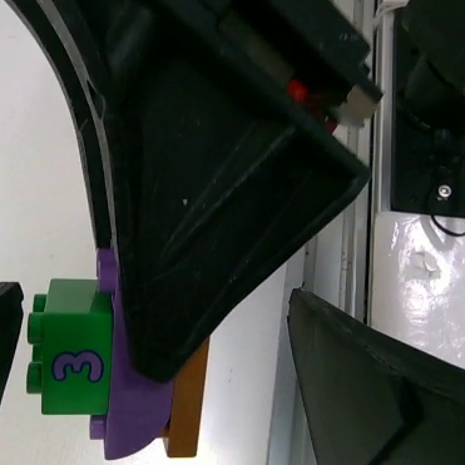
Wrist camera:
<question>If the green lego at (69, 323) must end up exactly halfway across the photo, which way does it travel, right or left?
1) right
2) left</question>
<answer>1)</answer>
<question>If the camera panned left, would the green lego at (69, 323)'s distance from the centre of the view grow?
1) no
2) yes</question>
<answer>1)</answer>
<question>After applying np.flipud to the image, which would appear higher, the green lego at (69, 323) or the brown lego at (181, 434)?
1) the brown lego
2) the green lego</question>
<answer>1)</answer>
